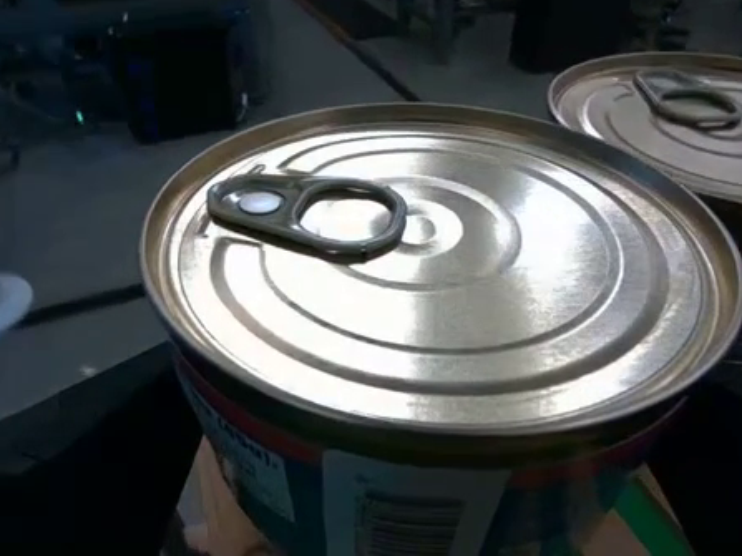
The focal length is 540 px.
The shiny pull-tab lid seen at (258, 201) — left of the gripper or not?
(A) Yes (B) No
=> (A) Yes
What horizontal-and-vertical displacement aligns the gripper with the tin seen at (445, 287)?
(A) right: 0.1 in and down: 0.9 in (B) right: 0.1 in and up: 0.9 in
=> (B) right: 0.1 in and up: 0.9 in
